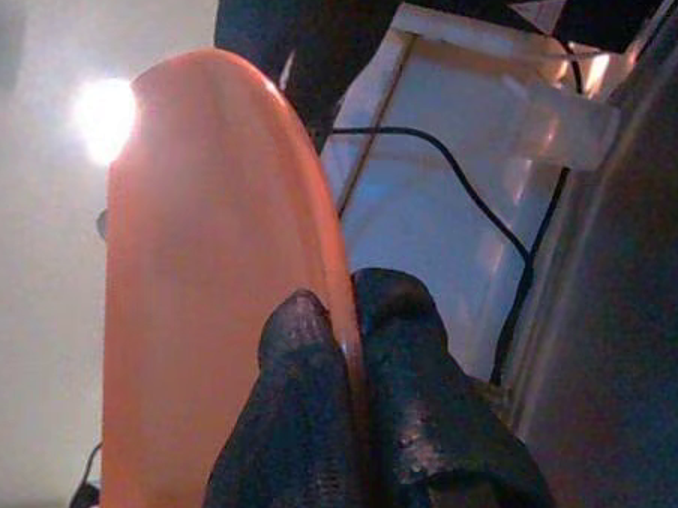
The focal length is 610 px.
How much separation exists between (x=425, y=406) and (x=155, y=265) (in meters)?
0.15

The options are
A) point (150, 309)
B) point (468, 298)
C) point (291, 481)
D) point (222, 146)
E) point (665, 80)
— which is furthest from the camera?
point (468, 298)

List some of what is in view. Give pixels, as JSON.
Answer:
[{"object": "plate", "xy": [206, 297]}]

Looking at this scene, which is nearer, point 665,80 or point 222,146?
point 222,146

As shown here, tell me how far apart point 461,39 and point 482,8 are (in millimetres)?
59

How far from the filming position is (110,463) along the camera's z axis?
0.761 feet

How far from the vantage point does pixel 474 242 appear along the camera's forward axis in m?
0.59

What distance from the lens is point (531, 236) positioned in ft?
1.87

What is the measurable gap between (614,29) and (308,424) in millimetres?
533

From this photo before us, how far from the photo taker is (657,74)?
0.45 metres

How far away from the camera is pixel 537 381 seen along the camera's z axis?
1.551 ft

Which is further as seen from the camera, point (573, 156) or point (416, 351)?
point (573, 156)

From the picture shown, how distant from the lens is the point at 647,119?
0.46 metres

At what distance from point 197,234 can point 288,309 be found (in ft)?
0.30

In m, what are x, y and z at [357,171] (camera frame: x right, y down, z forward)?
(0.018, -0.083, 0.619)

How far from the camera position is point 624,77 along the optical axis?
502mm

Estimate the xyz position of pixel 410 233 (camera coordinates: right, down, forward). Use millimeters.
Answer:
(69, -20, 602)

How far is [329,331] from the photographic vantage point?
81 mm
